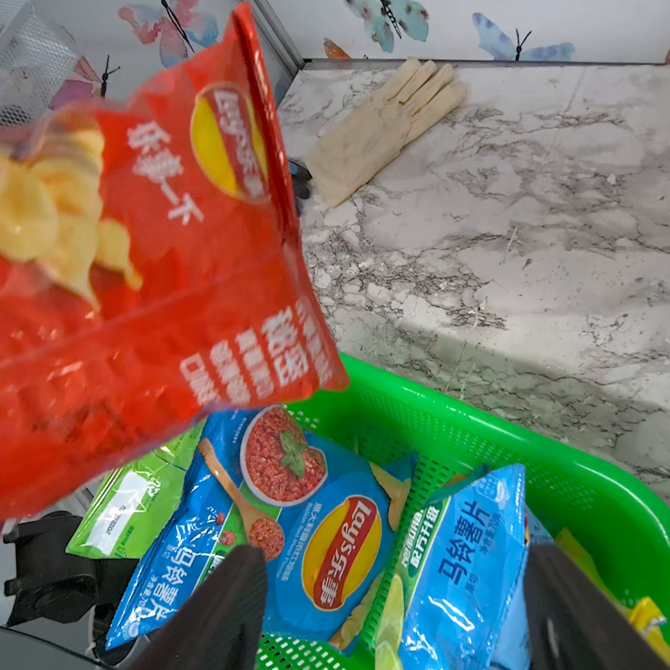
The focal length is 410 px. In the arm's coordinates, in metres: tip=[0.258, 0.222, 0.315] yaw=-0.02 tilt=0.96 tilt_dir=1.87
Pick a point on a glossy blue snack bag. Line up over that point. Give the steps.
Glossy blue snack bag: pixel (300, 480)
Spot straight below the gripper: (491, 558)
Gap right in the image: about -0.136 m
Gap up in the image: about 0.042 m
Image right, in the arm's axes = (cos(yaw), sin(yaw)) = (cos(-0.02), sin(-0.02)) = (1.000, -0.020)
Image up, in the arm's axes = (-sin(yaw), cos(yaw)) = (0.020, 1.000)
Move = gap right * image right + gap up * image up = -0.136 * (1.000, -0.020) + 0.042 * (0.020, 1.000) = (-0.135, 0.045) m
Goal = tip + move = (0.258, 0.222) + (-0.135, 0.045) = (0.123, 0.267) m
Length of the move = sqrt((-0.135)^2 + 0.045^2) = 0.142 m
Lined up before the move (within 0.02 m)? 0.142 >= 0.02, so no
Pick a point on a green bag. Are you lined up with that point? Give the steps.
Green bag: pixel (136, 502)
Spot straight below the gripper: (491, 558)
Gap right in the image: about -0.257 m
Gap up in the image: about 0.029 m
Image right, in the arm's axes = (cos(yaw), sin(yaw)) = (cos(-0.02), sin(-0.02)) = (1.000, -0.020)
Image up, in the arm's axes = (-sin(yaw), cos(yaw)) = (0.020, 1.000)
Move = gap right * image right + gap up * image up = -0.257 * (1.000, -0.020) + 0.029 * (0.020, 1.000) = (-0.256, 0.034) m
Goal = tip + move = (0.258, 0.222) + (-0.256, 0.034) = (0.002, 0.256) m
Length of the move = sqrt((-0.256)^2 + 0.034^2) = 0.258 m
Lined up (within 0.02 m)? 0.258 >= 0.02, so no
